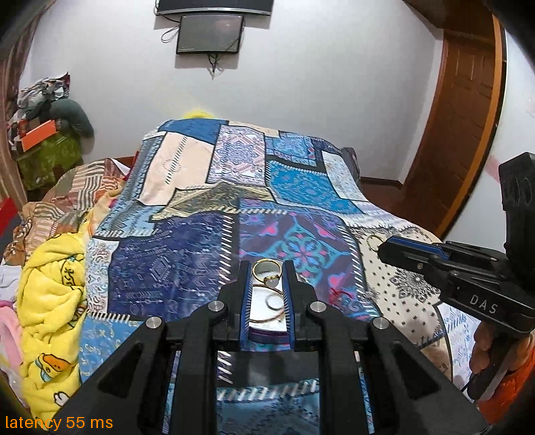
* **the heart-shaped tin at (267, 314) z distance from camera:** 20.0 centimeters
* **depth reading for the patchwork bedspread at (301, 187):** 60.0 centimeters
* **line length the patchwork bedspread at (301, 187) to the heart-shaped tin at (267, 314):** 45.1 centimeters
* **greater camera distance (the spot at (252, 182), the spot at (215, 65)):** the spot at (215, 65)
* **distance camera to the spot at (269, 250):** 29.1 centimeters
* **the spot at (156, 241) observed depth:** 28.0 centimeters
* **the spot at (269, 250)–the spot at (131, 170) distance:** 46.8 centimeters
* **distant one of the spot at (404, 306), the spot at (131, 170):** the spot at (131, 170)
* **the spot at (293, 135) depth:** 78.7 centimeters
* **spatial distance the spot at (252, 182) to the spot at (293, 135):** 34.9 centimeters
